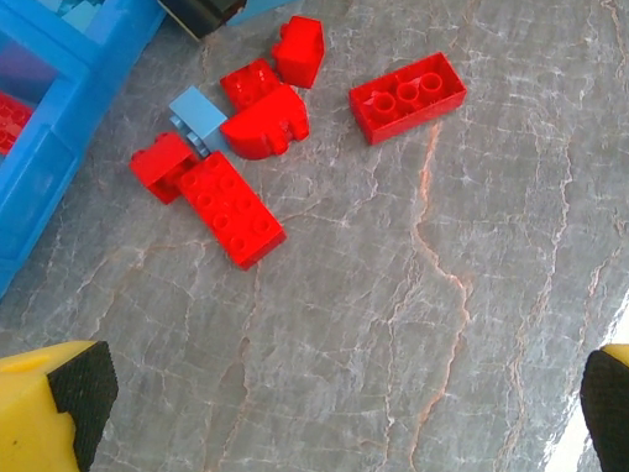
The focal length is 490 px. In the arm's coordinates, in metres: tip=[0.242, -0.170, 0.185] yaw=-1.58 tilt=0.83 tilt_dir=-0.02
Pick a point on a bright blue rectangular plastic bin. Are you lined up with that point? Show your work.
Bright blue rectangular plastic bin: at (11, 45)
Going straight down, the gripper lands at: (349, 375)
Gap right in the picture ≈ -0.168 m
Gap up in the picture ≈ 0.155 m
Picture right, in the arm's axes = (cos(yaw), sin(yaw)) = (cos(-1.58), sin(-1.58)) = (-0.009, -1.000)
Picture up, in the arm's axes = (-sin(yaw), cos(yaw)) = (1.000, -0.009)
Move = gap right · picture right + gap up · picture up = -0.168 · (-0.009, -1.000) + 0.155 · (1.000, -0.009) = (0.157, 0.167) m
Target = tip + move = (0.242, -0.170) + (0.157, 0.167) = (0.399, -0.003) m
Length of the move = √(0.157² + 0.167²) = 0.229 m
Lined up (within 0.02 m)? 0.229 ≥ 0.02, so no
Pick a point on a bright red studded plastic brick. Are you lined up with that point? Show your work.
Bright red studded plastic brick: at (220, 197)
Going straight down, the gripper lands at: (349, 375)
Gap right in the picture ≈ -0.071 m
Gap up in the picture ≈ 0.093 m
Picture right, in the arm's axes = (cos(yaw), sin(yaw)) = (cos(-1.58), sin(-1.58)) = (-0.009, -1.000)
Picture up, in the arm's axes = (-sin(yaw), cos(yaw)) = (1.000, -0.009)
Move = gap right · picture right + gap up · picture up = -0.071 · (-0.009, -1.000) + 0.093 · (1.000, -0.009) = (0.094, 0.070) m
Target = tip + move = (0.242, -0.170) + (0.094, 0.070) = (0.336, -0.100) m
Length of the move = √(0.094² + 0.070²) = 0.117 m
Lined up (within 0.02 m)? 0.117 ≥ 0.02, so no
